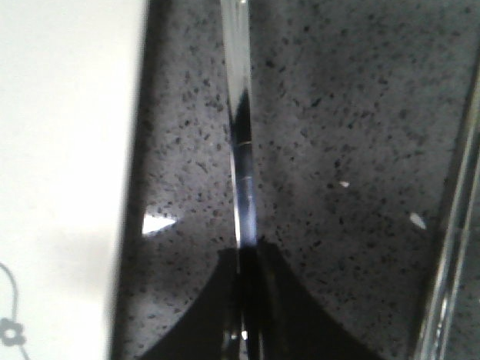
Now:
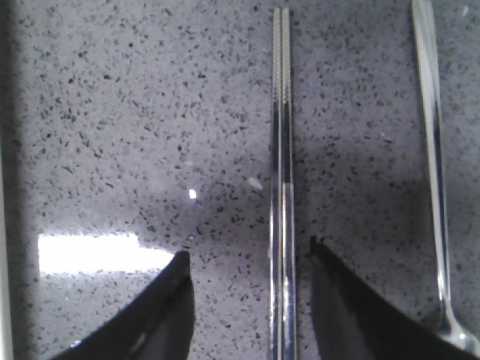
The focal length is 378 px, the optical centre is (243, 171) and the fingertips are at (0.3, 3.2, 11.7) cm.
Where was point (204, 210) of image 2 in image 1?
[351, 242]
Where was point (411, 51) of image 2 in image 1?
out of view
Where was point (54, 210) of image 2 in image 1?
[178, 212]
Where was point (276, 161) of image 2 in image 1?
[451, 198]
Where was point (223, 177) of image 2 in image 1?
[382, 207]
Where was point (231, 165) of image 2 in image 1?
[394, 195]
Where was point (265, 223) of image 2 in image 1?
[420, 270]
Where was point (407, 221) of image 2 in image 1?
out of view
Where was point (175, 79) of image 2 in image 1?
[349, 80]
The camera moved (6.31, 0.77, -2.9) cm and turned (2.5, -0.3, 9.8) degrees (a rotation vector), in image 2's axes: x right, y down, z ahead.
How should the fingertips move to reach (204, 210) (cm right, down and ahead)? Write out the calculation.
In image 1: (351, 242)
Lens distortion: small
With the camera's turn undone = (351, 242) rotated by (-2.5, 0.3, -9.8) degrees = (366, 239)
Parallax in x = 366 - 204 = 162 px
Pixels from centre = 366 - 243 = 123 px
Depth = (focal length · move right - pixels from centre · move ahead) / parallax = (378 · 6.31 - 123 · (-2.9)) / 162 = (2385.18 - (-356.7)) / 162 = 2741.88 / 162 = 16.9 cm
Right of the camera = (x - centre x) · depth / focal length = (204 - 243) · 16.9 / 378 = -1.7 cm
Down from the camera = (y - centre y) · depth / focal length = (210 - 171) · 16.9 / 378 = 1.7 cm
Offset = (right, down, depth) - fingertips = (-1.7, 1.7, 16.9) - (0.3, 3.2, 11.7) = (-2.0, -1.5, 5.2) cm
Between the fingers? no
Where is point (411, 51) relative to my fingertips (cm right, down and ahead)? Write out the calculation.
In image 1: out of view, so can't triangulate
Depth by eye ≈ 16.7 cm
Right of the camera = (x - centre x) · depth / focal length = (411 - 243) · 16.7 / 378 = 7.4 cm
Down from the camera = (y - centre y) · depth / focal length = (51 - 171) · 16.7 / 378 = -5.3 cm
Offset = (right, down, depth) - fingertips = (7.4, -5.3, 16.7) - (0.3, 3.2, 11.7) = (7.1, -8.5, 5.0) cm
Between the fingers? no
